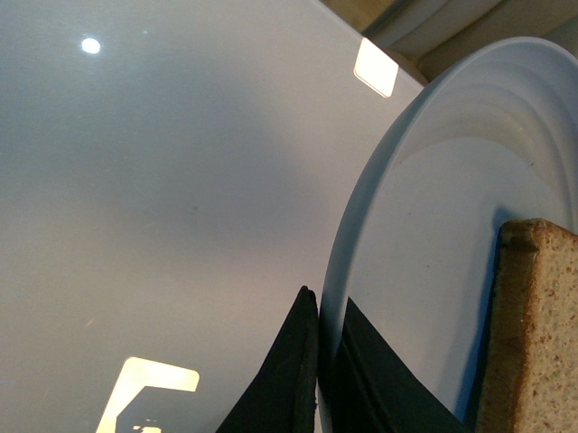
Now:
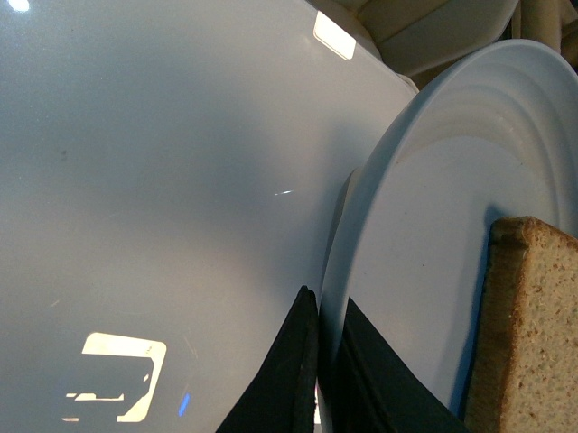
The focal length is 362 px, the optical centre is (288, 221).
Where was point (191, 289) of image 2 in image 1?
hidden
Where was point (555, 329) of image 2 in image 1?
moved
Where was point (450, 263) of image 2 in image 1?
moved
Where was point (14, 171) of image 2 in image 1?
[159, 226]
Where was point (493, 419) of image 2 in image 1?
moved
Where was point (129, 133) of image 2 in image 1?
[249, 189]
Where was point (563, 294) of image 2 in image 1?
moved
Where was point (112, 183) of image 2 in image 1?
[234, 236]
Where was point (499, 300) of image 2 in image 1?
moved
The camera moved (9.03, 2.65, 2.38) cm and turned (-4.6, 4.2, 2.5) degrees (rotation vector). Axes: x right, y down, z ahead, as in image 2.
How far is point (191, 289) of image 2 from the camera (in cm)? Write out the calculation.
Match in image 1: hidden, so can't triangulate
Depth ~ 39.8 cm
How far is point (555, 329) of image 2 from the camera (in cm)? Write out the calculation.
Match in image 1: it moved, so can't triangulate
Depth ~ 14.8 cm
